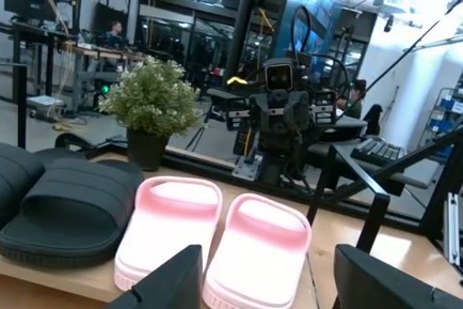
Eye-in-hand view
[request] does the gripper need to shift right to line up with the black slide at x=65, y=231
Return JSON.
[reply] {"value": false}
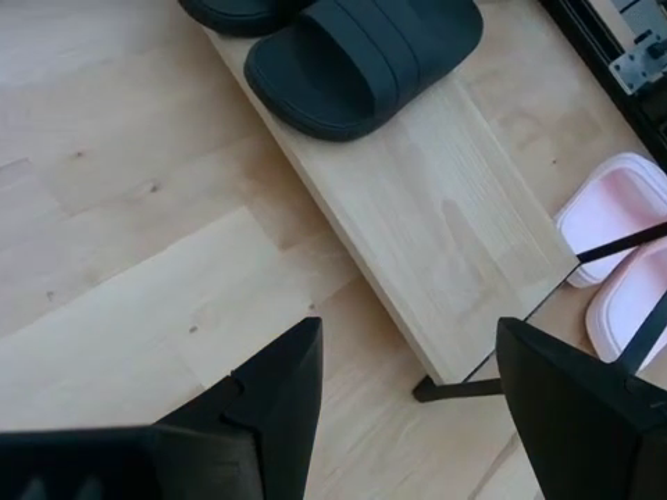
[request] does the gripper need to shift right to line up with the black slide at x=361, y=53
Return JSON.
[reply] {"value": false}
